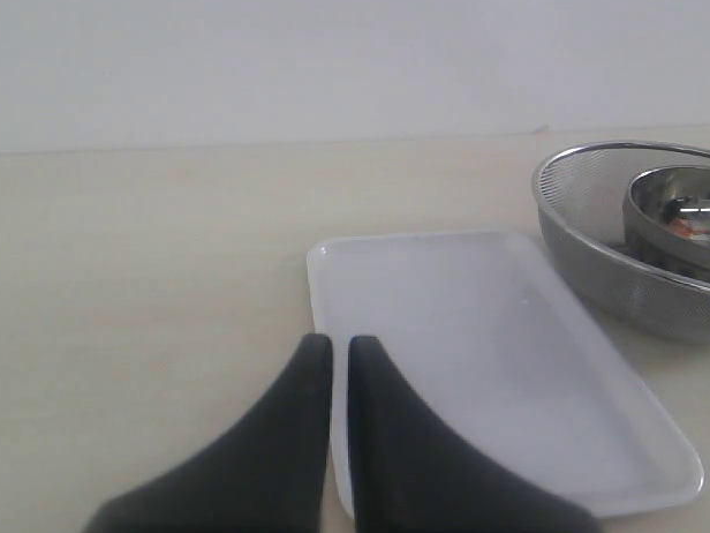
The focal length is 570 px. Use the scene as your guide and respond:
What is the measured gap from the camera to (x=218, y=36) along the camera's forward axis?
22.86 inches

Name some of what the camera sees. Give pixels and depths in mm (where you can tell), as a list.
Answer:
- tray (490, 340): 389 mm
- mesh bowl (605, 253)

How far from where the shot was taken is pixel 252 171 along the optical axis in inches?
23.63

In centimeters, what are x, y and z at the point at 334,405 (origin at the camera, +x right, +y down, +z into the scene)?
(-0.4, 2.7, 11.3)

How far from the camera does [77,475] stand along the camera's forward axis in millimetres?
303

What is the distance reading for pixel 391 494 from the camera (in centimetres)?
6.2

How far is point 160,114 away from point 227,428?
416mm

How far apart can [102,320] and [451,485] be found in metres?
0.389

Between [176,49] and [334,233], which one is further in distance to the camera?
[176,49]

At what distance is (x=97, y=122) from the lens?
61.7 centimetres

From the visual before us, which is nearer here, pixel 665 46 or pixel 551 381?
pixel 551 381

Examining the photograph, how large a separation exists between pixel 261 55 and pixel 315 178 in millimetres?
145

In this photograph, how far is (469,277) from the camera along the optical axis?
0.448 metres

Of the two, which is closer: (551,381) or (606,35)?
(551,381)

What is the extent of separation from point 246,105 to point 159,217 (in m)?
0.183

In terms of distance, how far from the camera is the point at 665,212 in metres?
0.448

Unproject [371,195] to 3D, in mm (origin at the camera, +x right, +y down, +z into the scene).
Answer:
(17, -70, 560)

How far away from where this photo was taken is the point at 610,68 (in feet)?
2.187
